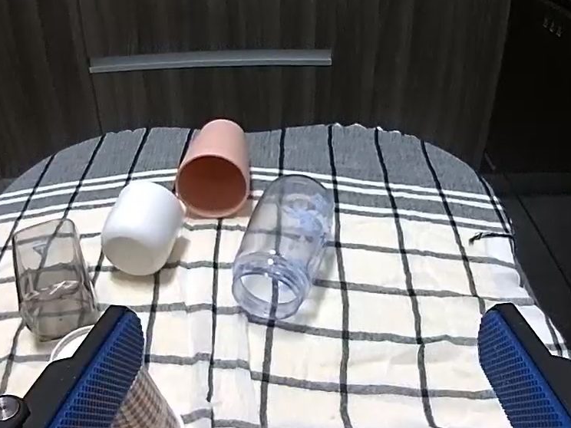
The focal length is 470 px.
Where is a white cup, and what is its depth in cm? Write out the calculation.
Pixel: (143, 221)
Opposite edges: (123, 271), (159, 184)
Apparent span = sqrt((159 - 123)^2 + (271 - 184)^2) = 94 px
True span ≈ 8.4 cm
Depth = focal length * true span / apparent span = 470 * 8.4 / 94 = 42.0 cm
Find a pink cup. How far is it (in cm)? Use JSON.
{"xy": [211, 179], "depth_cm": 47.7}
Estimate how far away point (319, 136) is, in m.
0.620
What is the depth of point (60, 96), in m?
1.082
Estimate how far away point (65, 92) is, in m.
1.077
